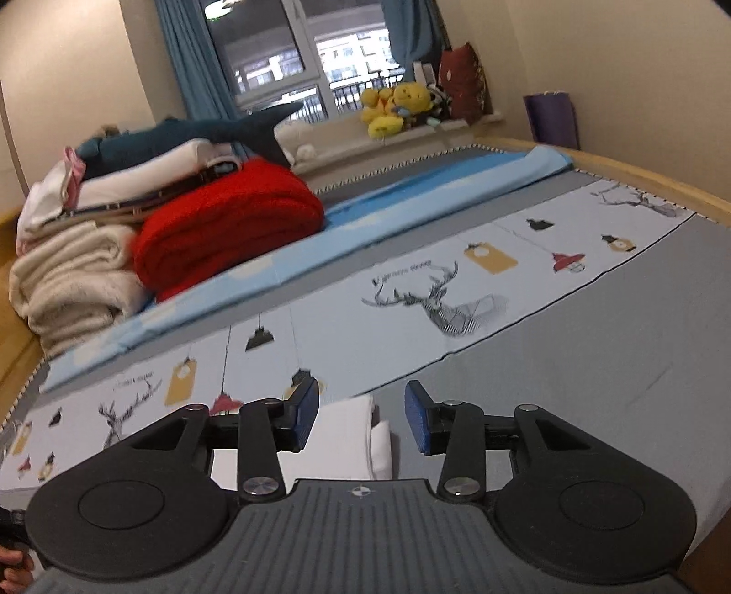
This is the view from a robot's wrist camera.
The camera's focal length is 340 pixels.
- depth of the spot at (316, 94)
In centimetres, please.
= 195.0
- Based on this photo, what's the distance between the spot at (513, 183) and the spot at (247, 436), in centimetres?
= 97.0
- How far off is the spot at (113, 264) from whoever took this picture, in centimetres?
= 85.6
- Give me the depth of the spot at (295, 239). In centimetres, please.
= 96.4
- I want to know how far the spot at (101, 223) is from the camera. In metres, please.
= 0.839
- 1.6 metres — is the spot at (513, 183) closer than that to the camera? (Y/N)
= Y.
